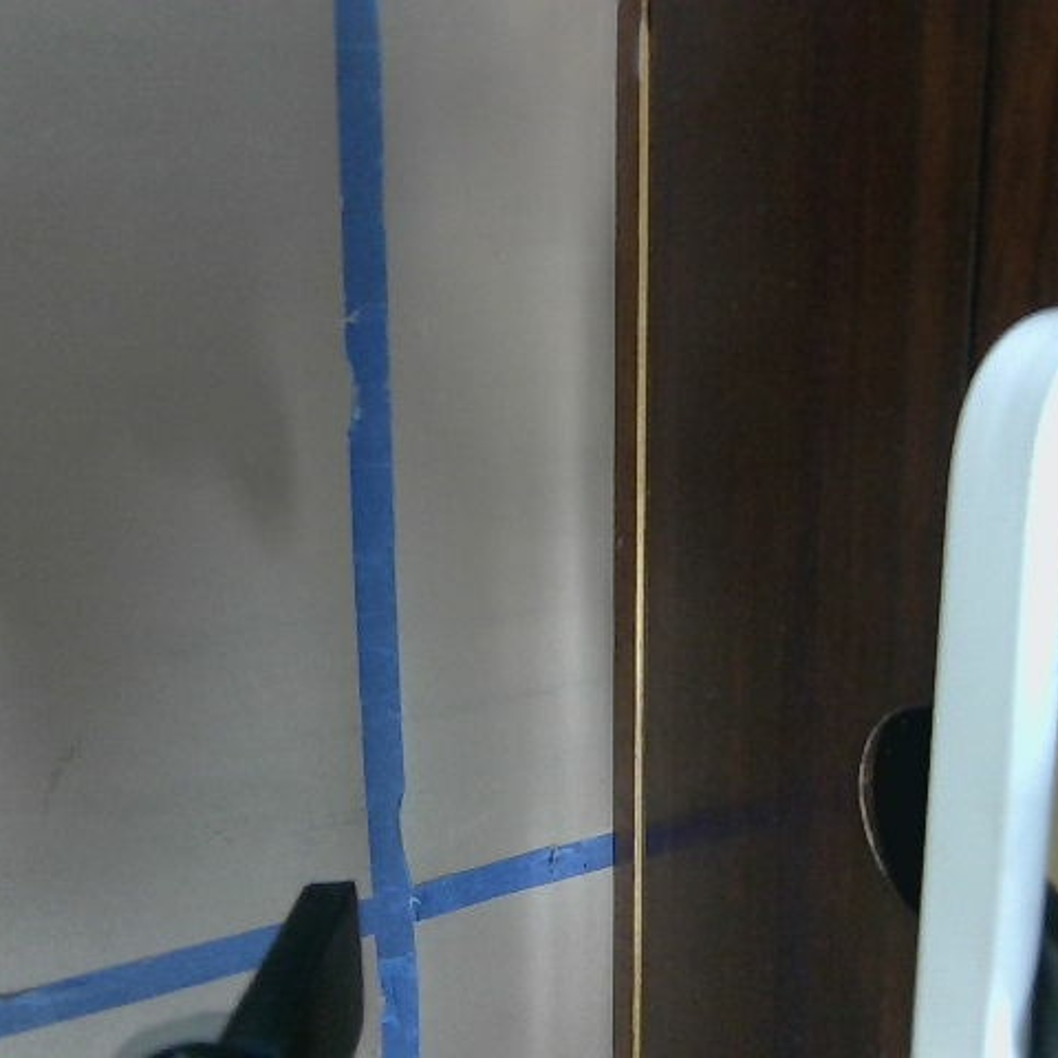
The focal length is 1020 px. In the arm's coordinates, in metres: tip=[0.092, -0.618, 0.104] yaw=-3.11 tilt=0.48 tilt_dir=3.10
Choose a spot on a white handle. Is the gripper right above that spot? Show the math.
White handle: at (1048, 380)
Going straight down, the gripper lands at: (437, 709)
Offset right in the picture: about 0.018 m
Offset up in the picture: about 0.079 m
Picture right, in the arm's axes = (cos(yaw), sin(yaw)) = (cos(-3.11), sin(-3.11)) = (-1.000, -0.032)
Picture up, in the arm's axes = (-sin(yaw), cos(yaw)) = (0.032, -1.000)
Move = offset right * picture right + offset up * picture up = 0.018 * (-1.000, -0.032) + 0.079 * (0.032, -1.000) = (-0.015, -0.080) m
New position = tip + move = (0.092, -0.618) + (-0.015, -0.080) = (0.077, -0.698) m
Length of the move = sqrt((-0.015)^2 + (-0.080)^2) = 0.081 m
Lined up (within 0.02 m)? 0.081 >= 0.02, so no
